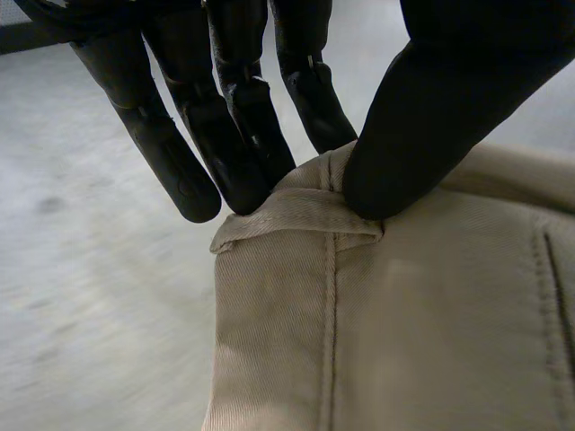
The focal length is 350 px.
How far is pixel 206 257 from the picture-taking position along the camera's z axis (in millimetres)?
620

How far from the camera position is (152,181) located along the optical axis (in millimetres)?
745
